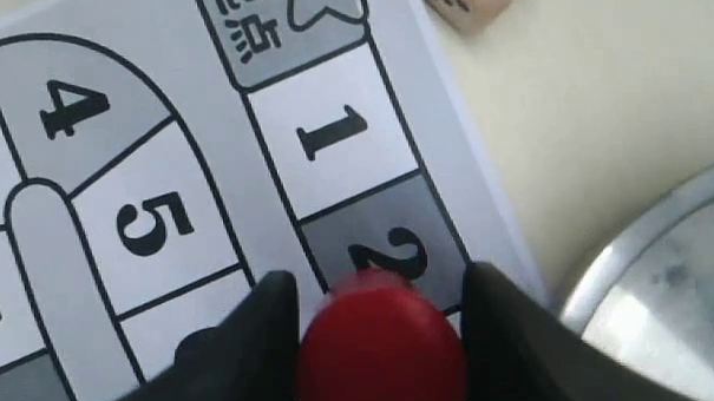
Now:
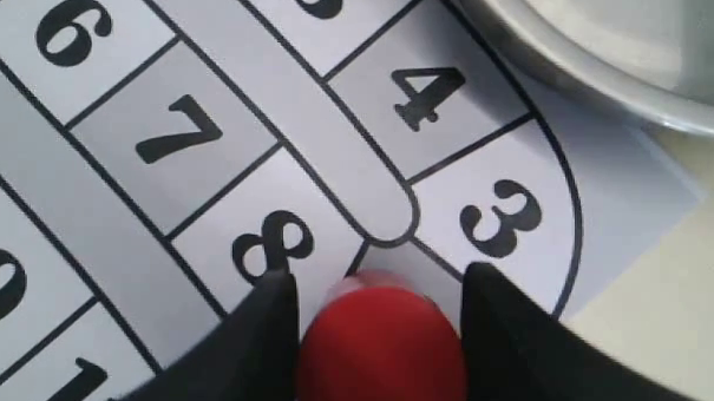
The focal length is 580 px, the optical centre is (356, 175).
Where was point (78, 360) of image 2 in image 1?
out of view
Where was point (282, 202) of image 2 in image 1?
out of view
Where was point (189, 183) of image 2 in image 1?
out of view
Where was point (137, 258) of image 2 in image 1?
out of view
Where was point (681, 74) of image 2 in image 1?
out of view
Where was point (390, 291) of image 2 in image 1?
moved
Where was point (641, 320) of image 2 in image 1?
out of view
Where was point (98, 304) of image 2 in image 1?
out of view
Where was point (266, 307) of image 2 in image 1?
on the gripper
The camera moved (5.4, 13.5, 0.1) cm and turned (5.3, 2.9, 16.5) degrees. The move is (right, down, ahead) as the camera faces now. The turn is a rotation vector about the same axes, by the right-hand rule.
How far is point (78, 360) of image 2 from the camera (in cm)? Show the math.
Match in image 1: out of view, so can't triangulate
Depth by eye ≈ 16.9 cm
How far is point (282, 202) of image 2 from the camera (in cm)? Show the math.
Match in image 1: out of view, so can't triangulate
Depth by eye ≈ 17.5 cm
